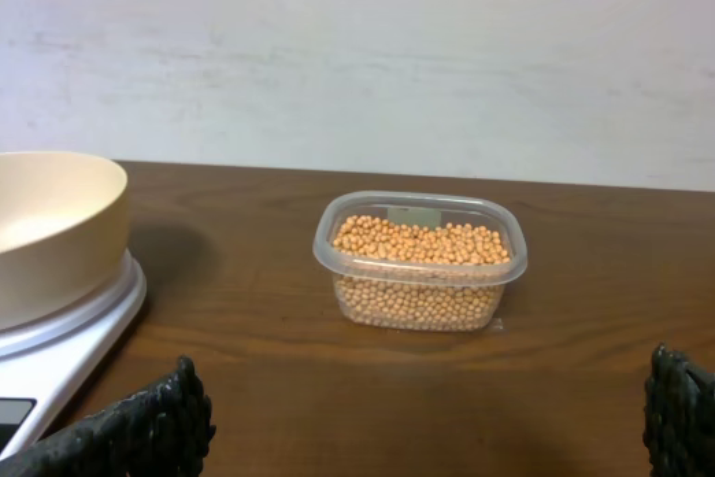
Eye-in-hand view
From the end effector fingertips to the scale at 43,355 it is 30.0 centimetres.
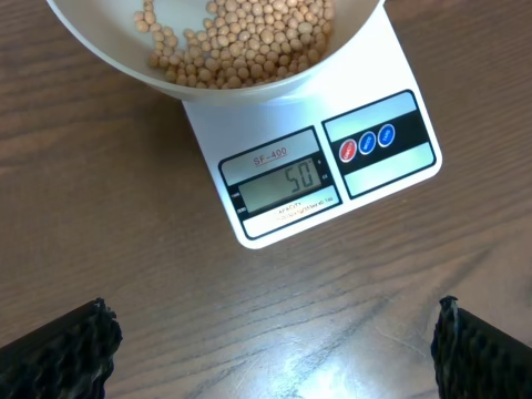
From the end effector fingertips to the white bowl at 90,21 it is 17.3 centimetres.
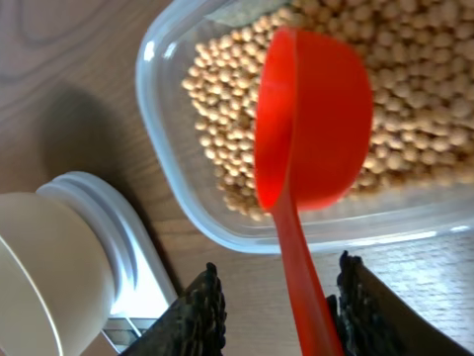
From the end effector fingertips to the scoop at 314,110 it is 5.7 centimetres.
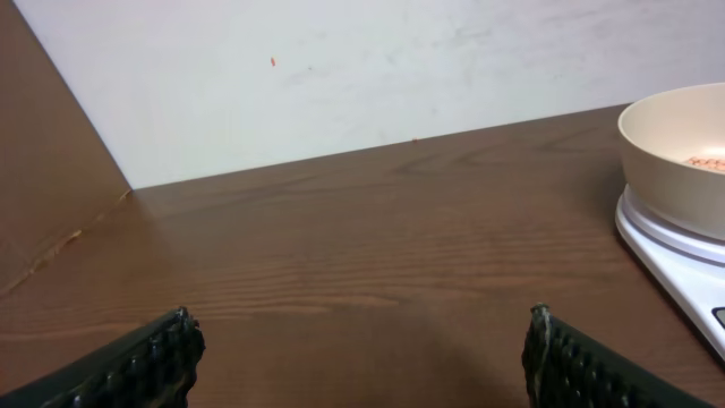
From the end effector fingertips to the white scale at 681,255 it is 29.2 centimetres.
